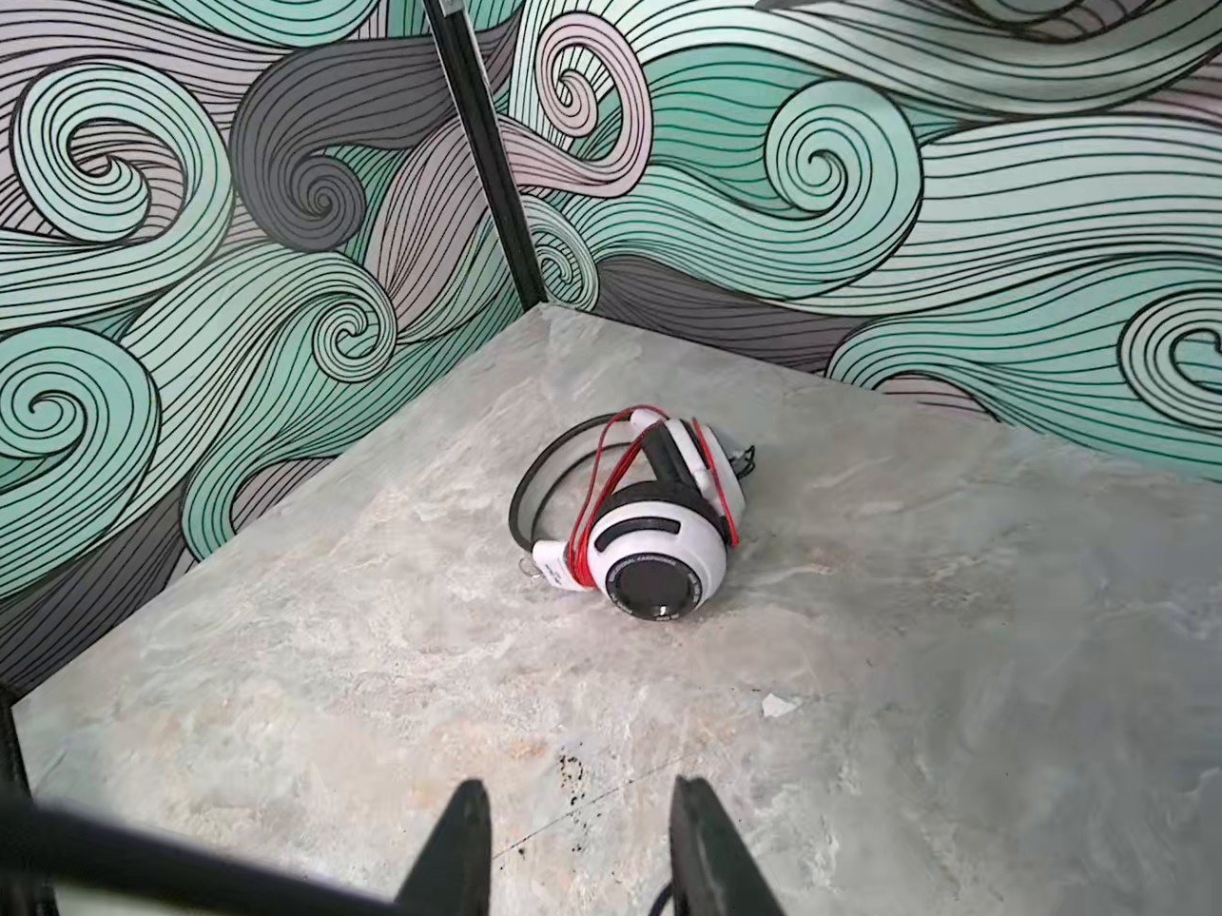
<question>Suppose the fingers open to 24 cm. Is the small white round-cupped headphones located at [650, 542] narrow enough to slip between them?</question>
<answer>Yes.</answer>
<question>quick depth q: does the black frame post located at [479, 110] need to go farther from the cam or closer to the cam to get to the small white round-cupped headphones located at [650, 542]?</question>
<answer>Closer.</answer>
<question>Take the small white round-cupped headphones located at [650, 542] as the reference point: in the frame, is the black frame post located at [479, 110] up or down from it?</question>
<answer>Up.</answer>
